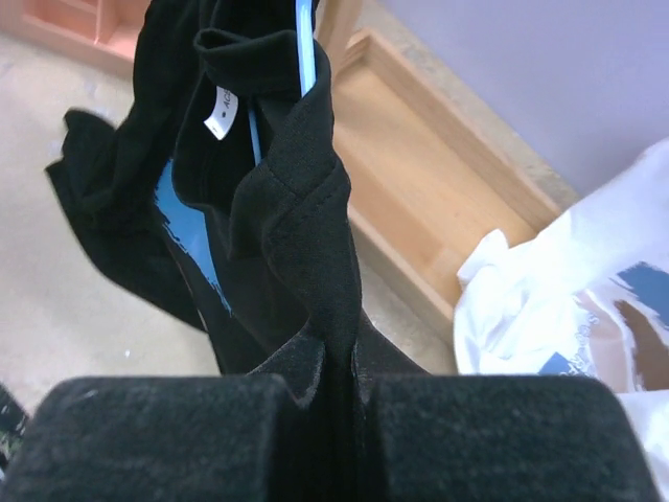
The distance from the camera to the point at column 562, row 249 comes out to 20.6 inches.
The distance separating the point at column 486, row 476 and the point at column 395, row 27 is roughly 29.0 inches.
The point at column 606, row 484 sits 1.1 inches from the camera.
A straight line from the point at column 552, row 112 to the point at column 557, row 282 would be 9.9 inches long.
The distance from the camera to the point at column 395, row 27 comes out to 25.8 inches.
